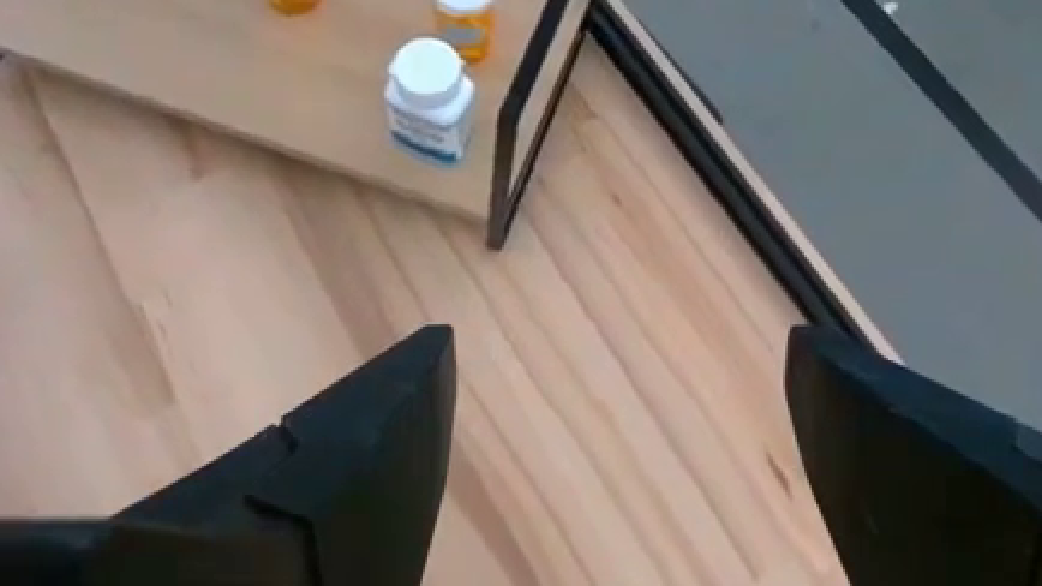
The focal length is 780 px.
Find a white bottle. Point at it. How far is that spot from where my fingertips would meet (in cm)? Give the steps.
Where the fingertips would meet: pixel (629, 351), depth ≈ 10.9 cm
White bottle: pixel (430, 92), depth ≈ 44.7 cm
Forward = object depth - fingertip depth = 44.7 - 10.9 = 33.8 cm
Right of the fingertips ≈ -8.1 cm
Down from the fingertips ≈ -9.1 cm
Total distance = √(forward² + right² + down²) = √(33.8² + (-8.1)² + (-9.1)²) = 35.9 cm
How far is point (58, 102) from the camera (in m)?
0.56
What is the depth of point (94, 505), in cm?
45.8
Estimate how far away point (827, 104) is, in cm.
167.7
